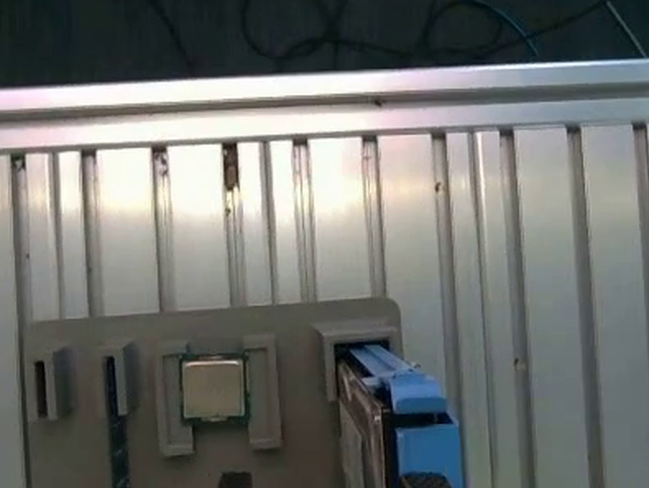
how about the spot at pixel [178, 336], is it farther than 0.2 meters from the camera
yes

